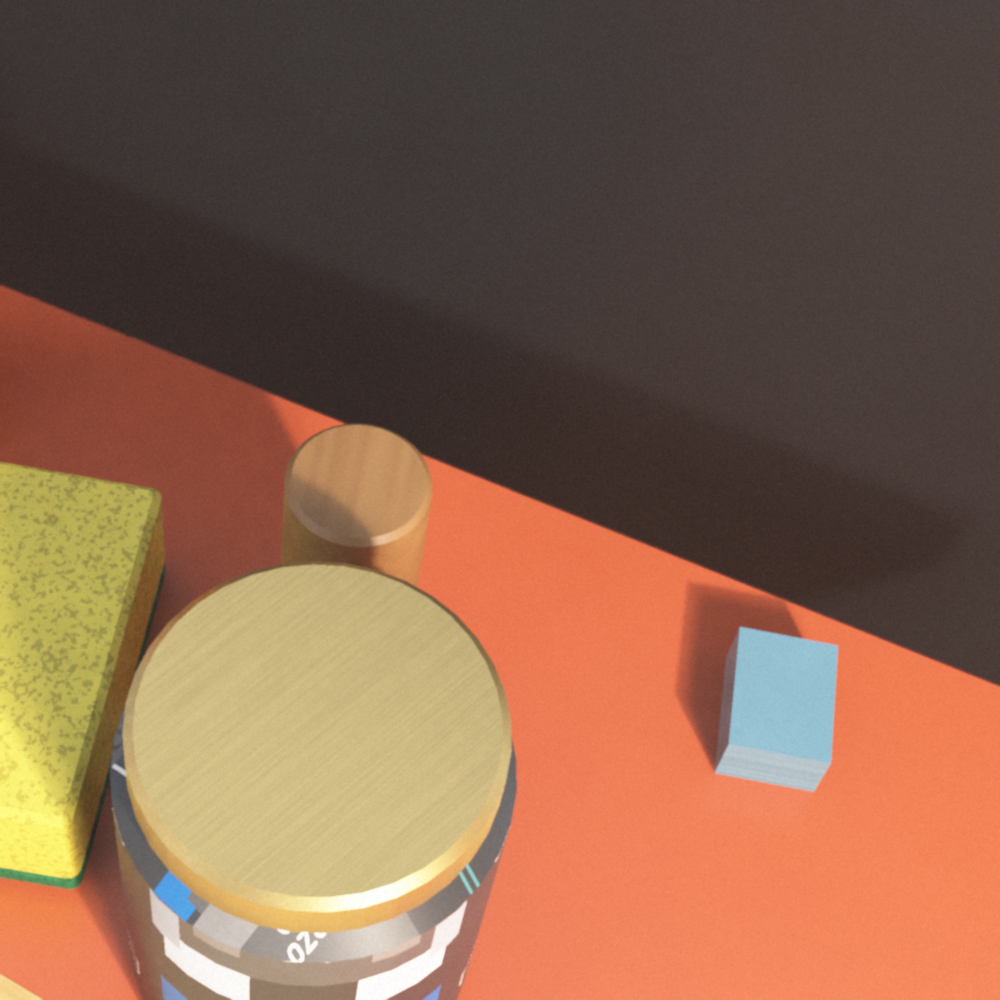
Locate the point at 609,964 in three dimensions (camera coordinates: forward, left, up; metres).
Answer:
(0.481, -0.027, -0.115)

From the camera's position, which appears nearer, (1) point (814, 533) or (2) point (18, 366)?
(2) point (18, 366)

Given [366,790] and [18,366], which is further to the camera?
[18,366]

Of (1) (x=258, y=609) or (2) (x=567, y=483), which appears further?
(2) (x=567, y=483)

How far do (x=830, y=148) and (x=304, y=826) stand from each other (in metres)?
0.37

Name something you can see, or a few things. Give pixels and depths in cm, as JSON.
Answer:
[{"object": "jar", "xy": [311, 792], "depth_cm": 37.0}]

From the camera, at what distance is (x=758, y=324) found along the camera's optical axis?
73.4cm

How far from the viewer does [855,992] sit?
0.48 meters

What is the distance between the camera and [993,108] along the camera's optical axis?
0.61m

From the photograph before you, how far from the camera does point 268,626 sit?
389 mm

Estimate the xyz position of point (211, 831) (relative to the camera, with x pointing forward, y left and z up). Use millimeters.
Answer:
(364, 54, -62)

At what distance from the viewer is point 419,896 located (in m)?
0.37

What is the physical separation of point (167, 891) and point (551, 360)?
0.45 metres

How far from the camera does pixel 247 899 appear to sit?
359 mm

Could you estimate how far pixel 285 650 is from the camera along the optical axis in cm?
38.6

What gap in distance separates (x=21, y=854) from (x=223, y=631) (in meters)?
0.11

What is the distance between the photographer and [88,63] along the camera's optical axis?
76.5 cm

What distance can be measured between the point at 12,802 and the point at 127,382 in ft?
0.51
